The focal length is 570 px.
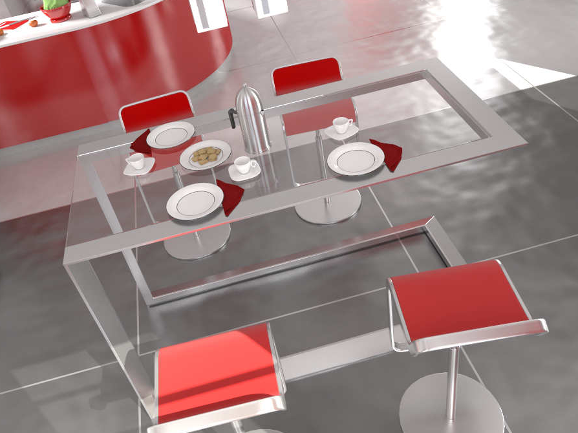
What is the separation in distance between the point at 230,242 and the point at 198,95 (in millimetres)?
1979

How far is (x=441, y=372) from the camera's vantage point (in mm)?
2554

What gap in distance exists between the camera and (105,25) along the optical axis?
13.8 ft

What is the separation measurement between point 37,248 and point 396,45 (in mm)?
3422

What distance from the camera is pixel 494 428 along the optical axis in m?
2.31

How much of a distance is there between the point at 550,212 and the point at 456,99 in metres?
1.23

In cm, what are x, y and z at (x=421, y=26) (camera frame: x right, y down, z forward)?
(124, -178, 534)

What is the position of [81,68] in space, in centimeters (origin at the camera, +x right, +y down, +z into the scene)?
(-157, -112, 433)

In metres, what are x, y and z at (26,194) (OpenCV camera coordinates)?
(-1.92, -0.16, 4.18)

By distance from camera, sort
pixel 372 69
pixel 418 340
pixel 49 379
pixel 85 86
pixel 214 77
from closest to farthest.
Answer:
pixel 418 340 → pixel 49 379 → pixel 85 86 → pixel 372 69 → pixel 214 77

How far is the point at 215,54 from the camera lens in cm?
503

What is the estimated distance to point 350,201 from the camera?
11.6ft

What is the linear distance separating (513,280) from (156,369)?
1.87 meters

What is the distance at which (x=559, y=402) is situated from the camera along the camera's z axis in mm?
2370

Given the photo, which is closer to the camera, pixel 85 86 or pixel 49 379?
pixel 49 379

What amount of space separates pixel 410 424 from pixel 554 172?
191 cm

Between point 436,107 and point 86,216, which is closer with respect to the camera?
point 86,216

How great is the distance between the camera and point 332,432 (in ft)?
7.94

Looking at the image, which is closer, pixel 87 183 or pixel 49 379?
pixel 87 183

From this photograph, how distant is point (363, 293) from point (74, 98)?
113 inches

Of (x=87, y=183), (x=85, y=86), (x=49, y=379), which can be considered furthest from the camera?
(x=85, y=86)

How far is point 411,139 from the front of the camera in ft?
7.23

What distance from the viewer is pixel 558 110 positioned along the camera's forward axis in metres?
3.97
